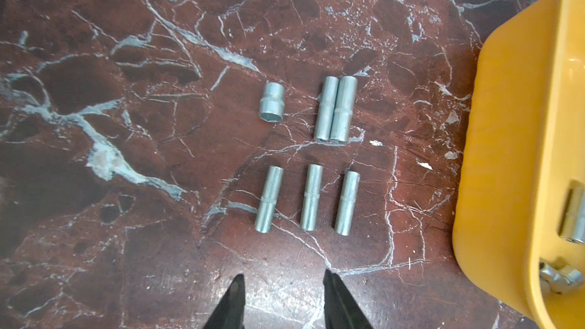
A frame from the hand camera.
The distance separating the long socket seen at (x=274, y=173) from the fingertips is 0.075 meters.
